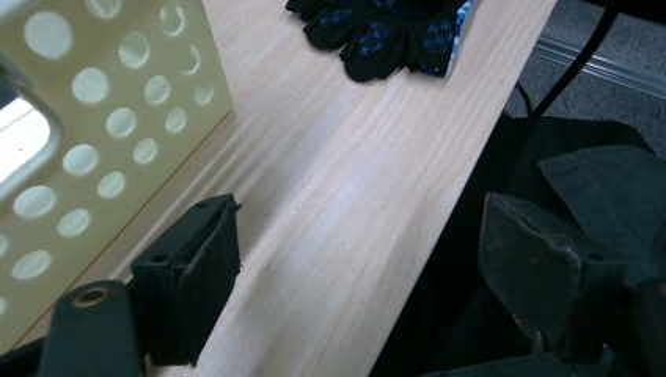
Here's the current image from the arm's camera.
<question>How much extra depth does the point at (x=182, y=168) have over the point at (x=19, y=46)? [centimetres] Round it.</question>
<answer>7 cm.</answer>
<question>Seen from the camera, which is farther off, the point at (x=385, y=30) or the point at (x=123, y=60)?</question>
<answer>The point at (x=385, y=30).</answer>
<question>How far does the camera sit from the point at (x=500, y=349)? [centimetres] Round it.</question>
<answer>19 cm.</answer>
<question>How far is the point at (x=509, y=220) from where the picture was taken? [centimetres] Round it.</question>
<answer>8 cm.</answer>
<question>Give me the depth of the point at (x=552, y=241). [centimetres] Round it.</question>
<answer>7 cm.</answer>
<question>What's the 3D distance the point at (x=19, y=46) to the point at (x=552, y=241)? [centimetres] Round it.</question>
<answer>11 cm.</answer>
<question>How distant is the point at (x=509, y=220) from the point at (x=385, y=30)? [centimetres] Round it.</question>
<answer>12 cm.</answer>
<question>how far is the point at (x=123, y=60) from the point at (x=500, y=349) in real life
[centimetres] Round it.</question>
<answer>22 cm.</answer>
